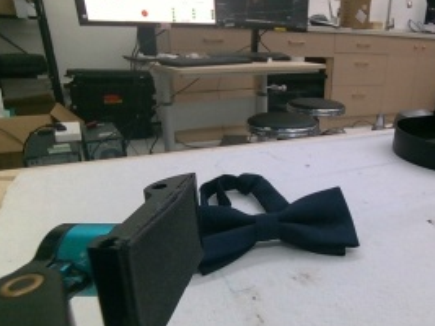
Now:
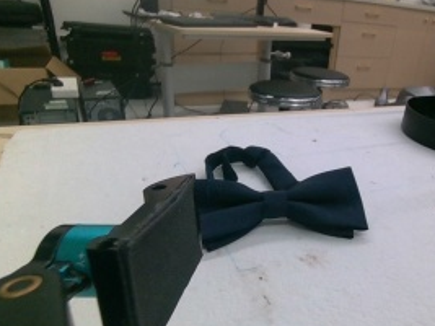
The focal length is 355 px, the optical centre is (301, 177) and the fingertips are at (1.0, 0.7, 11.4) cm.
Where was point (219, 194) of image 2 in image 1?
[212, 220]
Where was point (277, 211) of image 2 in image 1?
[270, 232]
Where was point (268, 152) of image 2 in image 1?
[260, 178]
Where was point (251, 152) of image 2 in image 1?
[245, 179]
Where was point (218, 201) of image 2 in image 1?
[212, 226]
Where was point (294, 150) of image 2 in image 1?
[287, 176]
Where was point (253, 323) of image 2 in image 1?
out of view
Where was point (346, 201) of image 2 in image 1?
[336, 219]
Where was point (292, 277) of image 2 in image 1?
[285, 296]
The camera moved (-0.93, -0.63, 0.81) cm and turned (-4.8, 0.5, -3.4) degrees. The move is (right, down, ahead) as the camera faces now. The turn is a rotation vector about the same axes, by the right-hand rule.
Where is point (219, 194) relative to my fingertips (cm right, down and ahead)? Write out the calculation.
Match in image 1: (212, 220)
Lens distortion: small
Without the rotation = (212, 220) rotated by (4.8, -0.5, 3.4) degrees = (208, 185)
Shift in x = 208 − 219 = -11 px
Pixels from centre = 208 − 301 = -93 px
Depth = (focal length × move right − pixels from centre × move ahead) ÷ shift = (355 × (-0.93) − (-93) × 0.81) ÷ (-11) = (-330.15 − (-75.33)) ÷ (-11) = -254.82 ÷ (-11) = 23.2 cm
Right of the camera = (x − centre x) × depth ÷ focal length = (219 − 301) × 23.2 ÷ 355 = -5.4 cm
Down from the camera = (y − centre y) × depth ÷ focal length = (194 − 177) × 23.2 ÷ 355 = 1.1 cm
Offset = (right, down, depth) − fingertips = (-5.4, 1.1, 23.2) − (1.0, 0.7, 11.4) = (-6.4, 0.4, 11.8) cm
Between the fingers? no
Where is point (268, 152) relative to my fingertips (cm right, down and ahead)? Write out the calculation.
Match in image 1: (260, 178)
Lens distortion: small
Without the rotation = (260, 178) rotated by (4.8, -0.5, 3.4) degrees = (258, 146)
Shift in x = 258 − 268 = -10 px
Pixels from centre = 258 − 301 = -43 px
Depth = (focal length × move right − pixels from centre × move ahead) ÷ shift = (355 × (-0.93) − (-43) × 0.81) ÷ (-10) = (-330.15 − (-34.83)) ÷ (-10) = -295.32 ÷ (-10) = 29.5 cm
Right of the camera = (x − centre x) × depth ÷ focal length = (268 − 301) × 29.5 ÷ 355 = -2.7 cm
Down from the camera = (y − centre y) × depth ÷ focal length = (152 − 177) × 29.5 ÷ 355 = -2.1 cm
Offset = (right, down, depth) − fingertips = (-2.7, -2.1, 29.5) − (1.0, 0.7, 11.4) = (-3.7, -2.8, 18.1) cm
Between the fingers? no
